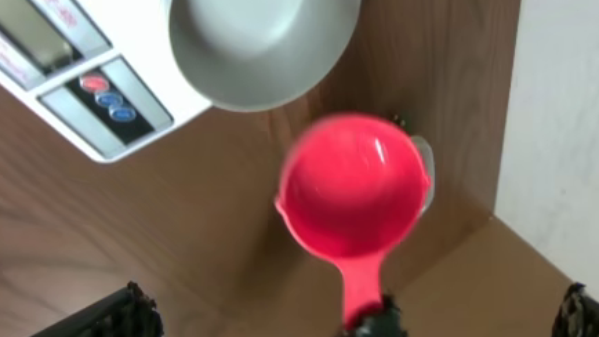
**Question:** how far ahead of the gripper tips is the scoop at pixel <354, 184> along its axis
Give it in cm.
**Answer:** 11.2 cm forward.

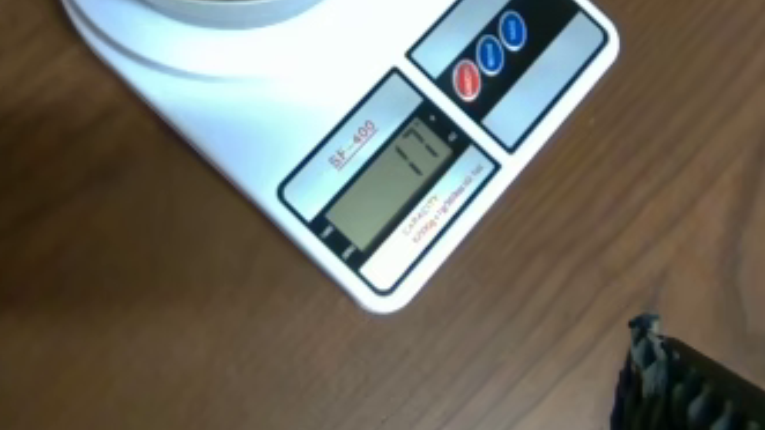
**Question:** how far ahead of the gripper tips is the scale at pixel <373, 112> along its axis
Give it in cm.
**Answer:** 18.3 cm forward.

